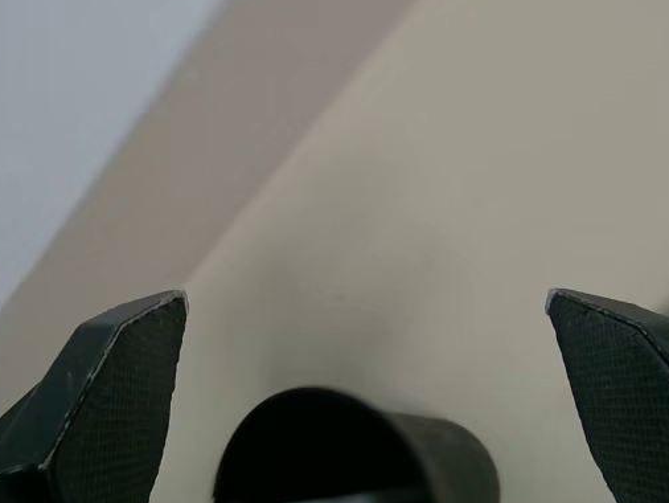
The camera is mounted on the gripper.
(1) What's farther from the viewpoint: the spot at pixel (467, 432) or the spot at pixel (632, 340)?
Solution: The spot at pixel (467, 432)
(2) Checking: how far is the spot at pixel (600, 362) from my camera right now?
Solution: 8.5 centimetres
(3) The spot at pixel (9, 283) or the spot at pixel (657, 385): which one is farther away from the camera?
Solution: The spot at pixel (9, 283)
(4) Taking depth into account, what's the distance between the spot at pixel (9, 283) and the spot at pixel (130, 497)?
Solution: 55.3 centimetres
(5) Under 10 centimetres from the camera, the spot at pixel (93, 401)? (Y/N)
Solution: Y
(6) What's the z-distance of the spot at pixel (130, 497) from the camera?
Solution: 7.1 centimetres
